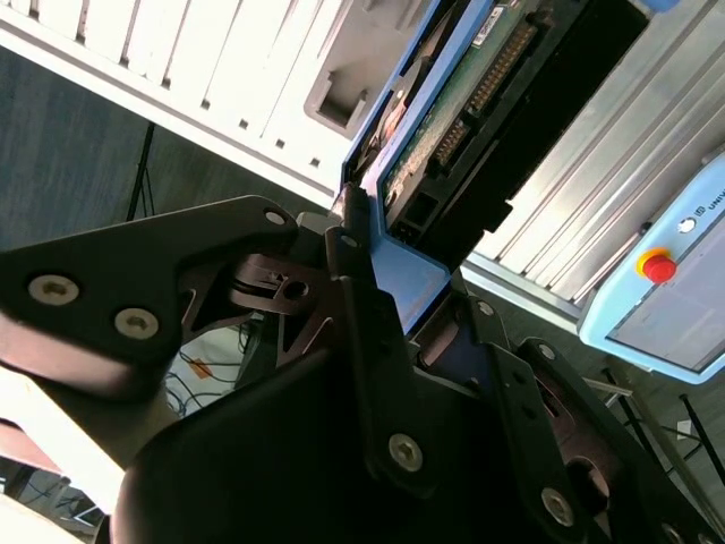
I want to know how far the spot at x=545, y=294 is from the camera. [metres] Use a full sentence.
The range from the camera to the spot at x=545, y=294 is 0.550 metres.
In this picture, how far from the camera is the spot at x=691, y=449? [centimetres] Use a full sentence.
Along the camera's viewing axis, the spot at x=691, y=449 is 178.2 centimetres out.
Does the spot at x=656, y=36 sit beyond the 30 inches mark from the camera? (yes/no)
No
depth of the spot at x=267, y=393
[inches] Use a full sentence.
The depth of the spot at x=267, y=393 is 2.8 inches.
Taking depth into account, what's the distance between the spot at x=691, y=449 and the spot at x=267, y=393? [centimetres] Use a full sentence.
The Euclidean distance from the spot at x=691, y=449 to the spot at x=267, y=393 measures 228.5 centimetres.
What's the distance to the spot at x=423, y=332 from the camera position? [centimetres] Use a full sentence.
The distance from the camera to the spot at x=423, y=332 is 13.8 centimetres.
